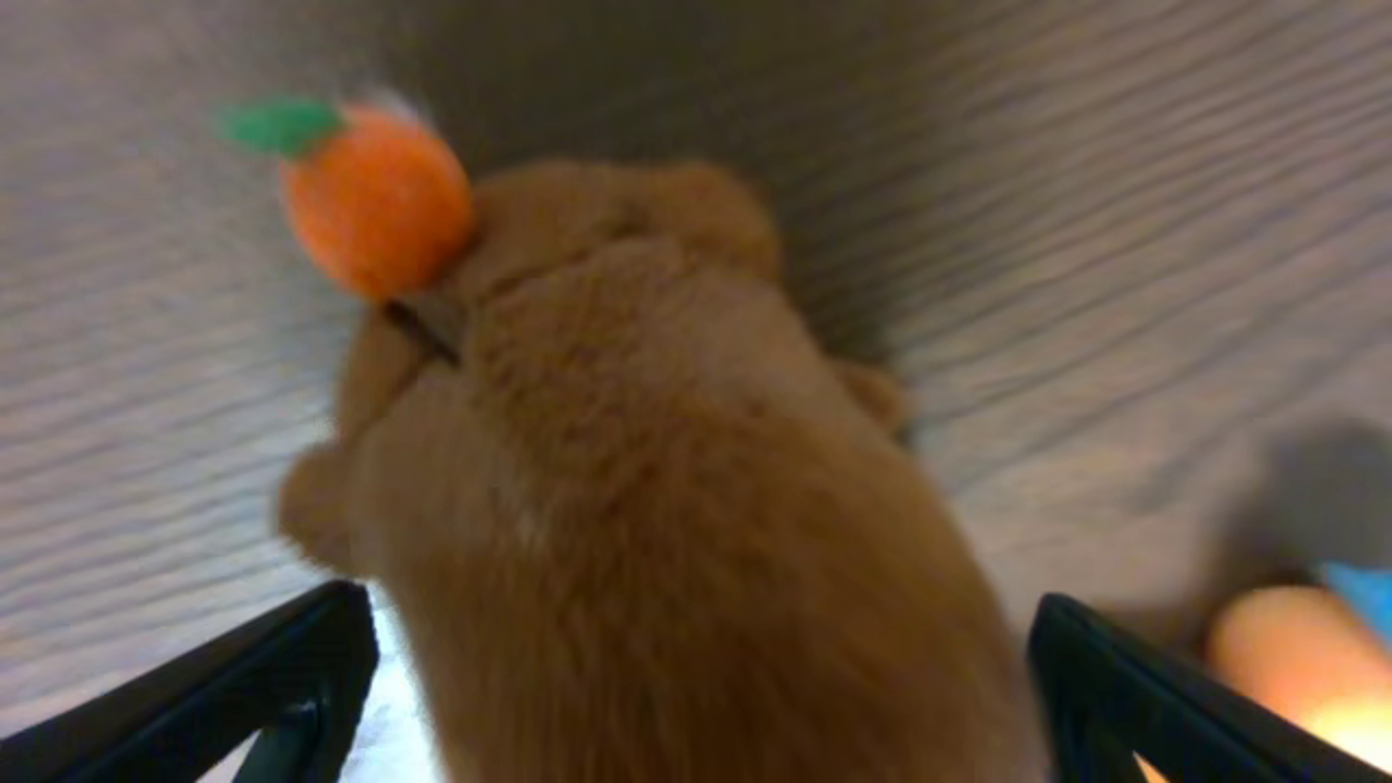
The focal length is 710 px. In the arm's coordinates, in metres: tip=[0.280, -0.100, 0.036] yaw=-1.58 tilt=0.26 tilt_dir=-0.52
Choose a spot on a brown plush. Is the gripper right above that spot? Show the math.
Brown plush: at (631, 503)
Spot straight below the gripper: (688, 647)
Error right in the picture: about -0.007 m
Error up in the picture: about 0.025 m
Picture right, in the arm's axes = (cos(yaw), sin(yaw)) = (cos(-1.58), sin(-1.58)) = (-0.009, -1.000)
Picture up, in the arm's axes = (-sin(yaw), cos(yaw)) = (1.000, -0.009)
Move = error right * picture right + error up * picture up = -0.007 * (-0.009, -1.000) + 0.025 * (1.000, -0.009) = (0.025, 0.007) m
Goal = tip + move = (0.280, -0.100) + (0.025, 0.007) = (0.305, -0.093) m
Distance to move = sqrt(0.025^2 + 0.007^2) = 0.026 m
Lined up (within 0.02 m)? 0.026 >= 0.02, so no
